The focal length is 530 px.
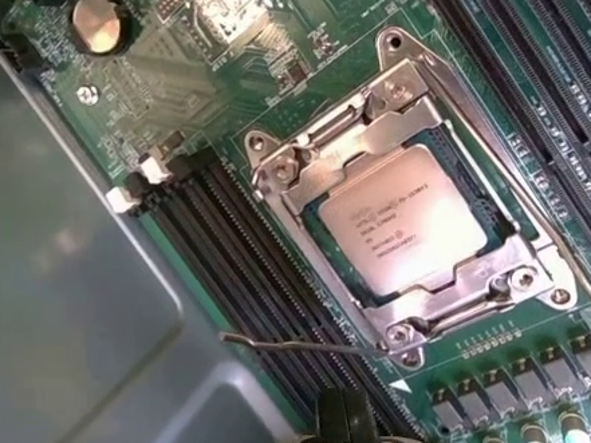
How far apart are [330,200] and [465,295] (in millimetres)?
54

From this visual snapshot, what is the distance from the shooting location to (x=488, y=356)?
183 mm

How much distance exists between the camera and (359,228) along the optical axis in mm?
174

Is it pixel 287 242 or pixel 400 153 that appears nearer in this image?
pixel 400 153

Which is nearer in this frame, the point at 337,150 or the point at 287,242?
the point at 337,150

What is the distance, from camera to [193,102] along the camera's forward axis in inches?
7.34

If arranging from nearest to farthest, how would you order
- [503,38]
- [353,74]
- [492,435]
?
[503,38], [353,74], [492,435]

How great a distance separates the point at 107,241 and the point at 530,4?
162 mm

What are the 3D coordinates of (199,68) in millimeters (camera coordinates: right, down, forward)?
(-33, -53, 181)

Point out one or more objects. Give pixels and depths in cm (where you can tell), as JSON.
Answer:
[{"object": "round silver coin battery", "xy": [102, 20], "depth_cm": 18.1}, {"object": "thin wire lever", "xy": [288, 345]}]

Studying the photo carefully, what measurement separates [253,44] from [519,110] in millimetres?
85

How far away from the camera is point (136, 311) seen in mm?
195

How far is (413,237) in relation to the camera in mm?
168

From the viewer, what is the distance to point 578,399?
0.585 feet

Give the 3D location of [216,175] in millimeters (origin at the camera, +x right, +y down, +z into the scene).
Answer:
(-28, -16, 188)

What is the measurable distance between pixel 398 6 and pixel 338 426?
117 mm

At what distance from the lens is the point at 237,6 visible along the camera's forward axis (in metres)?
0.169

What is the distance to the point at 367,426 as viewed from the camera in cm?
12.2
